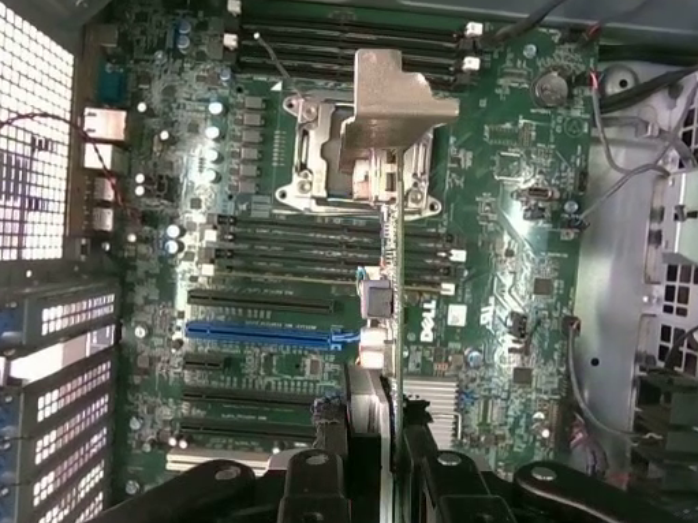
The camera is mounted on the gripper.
Operator: Where in the image do you see the motherboard, and how far from the camera (in centimeters)?
Robot: (508,202), 33.9 cm
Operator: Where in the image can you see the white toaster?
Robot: not visible
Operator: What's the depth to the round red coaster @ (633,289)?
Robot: no round red coaster visible
